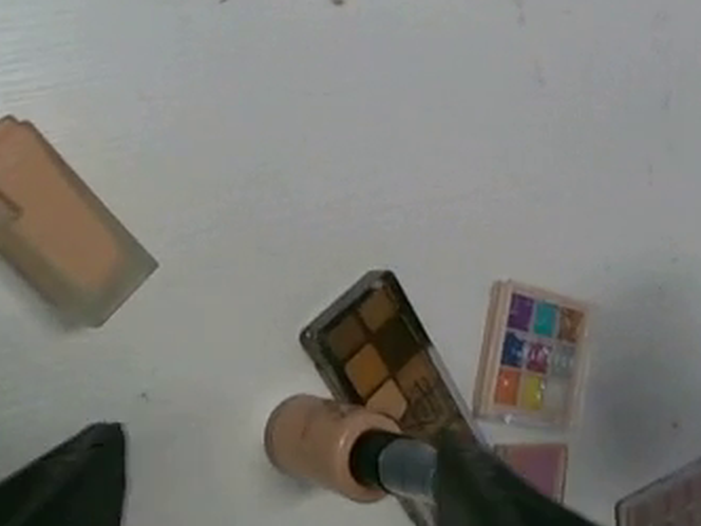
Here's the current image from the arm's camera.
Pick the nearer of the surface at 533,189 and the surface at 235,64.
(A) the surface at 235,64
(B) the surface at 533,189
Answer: (A)
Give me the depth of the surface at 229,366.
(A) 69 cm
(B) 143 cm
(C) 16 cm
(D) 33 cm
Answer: (D)
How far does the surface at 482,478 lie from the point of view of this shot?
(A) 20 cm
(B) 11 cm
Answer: (B)
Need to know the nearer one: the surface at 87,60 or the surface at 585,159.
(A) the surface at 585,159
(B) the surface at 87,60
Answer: (B)
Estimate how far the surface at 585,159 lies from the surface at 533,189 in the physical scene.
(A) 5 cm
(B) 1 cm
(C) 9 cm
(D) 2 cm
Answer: (A)
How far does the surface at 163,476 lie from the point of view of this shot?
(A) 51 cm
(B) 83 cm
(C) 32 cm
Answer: (C)
